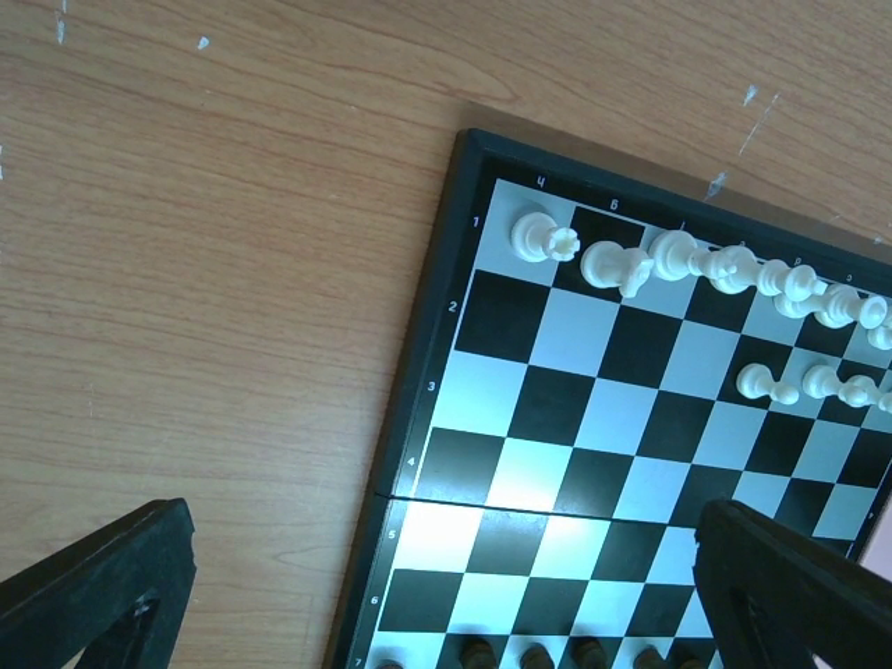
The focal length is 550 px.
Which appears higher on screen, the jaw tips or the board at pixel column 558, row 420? The board at pixel column 558, row 420.
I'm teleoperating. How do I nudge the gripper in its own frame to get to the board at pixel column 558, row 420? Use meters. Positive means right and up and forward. (0.047, -0.054, 0.118)
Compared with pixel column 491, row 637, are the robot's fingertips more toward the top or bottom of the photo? Top.
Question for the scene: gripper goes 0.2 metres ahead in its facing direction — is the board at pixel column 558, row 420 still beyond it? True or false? False.
